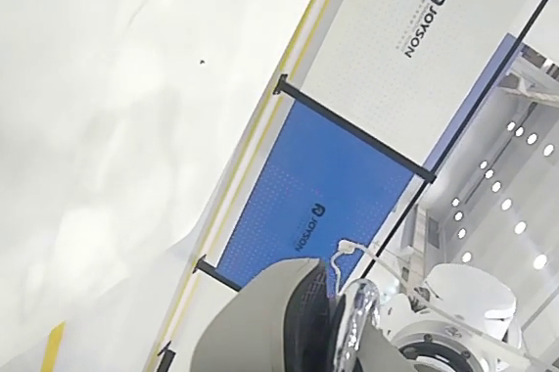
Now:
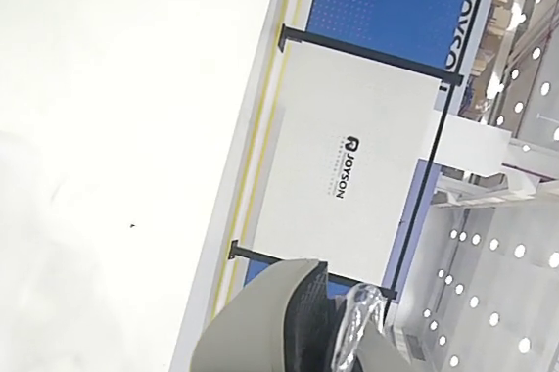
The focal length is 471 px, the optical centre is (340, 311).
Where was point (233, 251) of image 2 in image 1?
[280, 86]
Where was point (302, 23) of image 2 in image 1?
out of view
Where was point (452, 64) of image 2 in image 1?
out of view
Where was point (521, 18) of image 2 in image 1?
out of view
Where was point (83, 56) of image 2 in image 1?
out of view
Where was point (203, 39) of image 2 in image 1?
out of view
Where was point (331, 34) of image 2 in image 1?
out of view
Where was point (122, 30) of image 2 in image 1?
out of view
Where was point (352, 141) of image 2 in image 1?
out of view
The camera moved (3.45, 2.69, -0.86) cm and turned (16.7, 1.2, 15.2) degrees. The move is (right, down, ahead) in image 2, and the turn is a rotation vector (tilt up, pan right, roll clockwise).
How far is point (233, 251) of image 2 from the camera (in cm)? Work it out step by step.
Same point in image 1: (280, 86)
Lens distortion: small
Without the rotation = (280, 86) rotated by (-16.7, -1.2, -15.2) degrees = (240, 258)
Shift in x = 240 - 233 = 7 px, too small to triangulate
Estimated depth ≈ 341.5 cm
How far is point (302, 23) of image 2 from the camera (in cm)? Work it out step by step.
Same point in image 1: out of view, so can't triangulate
Estimated depth ≈ 312.1 cm
